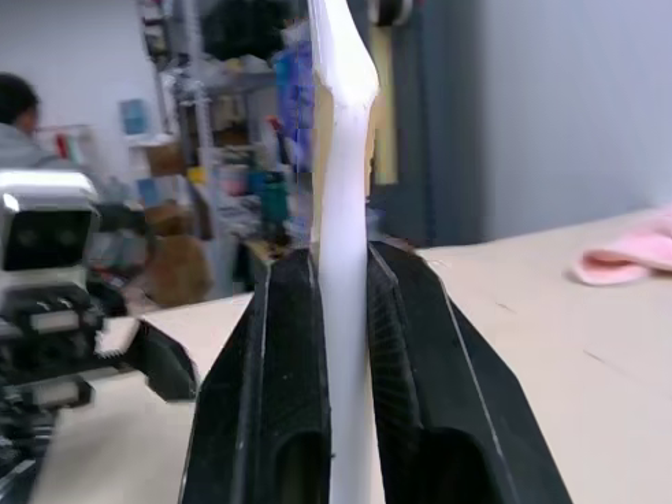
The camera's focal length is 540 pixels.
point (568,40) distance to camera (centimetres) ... 88.0
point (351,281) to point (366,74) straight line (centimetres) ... 3.5
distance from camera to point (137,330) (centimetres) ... 27.4
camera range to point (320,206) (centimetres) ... 8.5
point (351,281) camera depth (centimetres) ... 8.4
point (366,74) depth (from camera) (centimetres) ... 9.0
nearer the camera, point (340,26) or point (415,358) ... point (415,358)
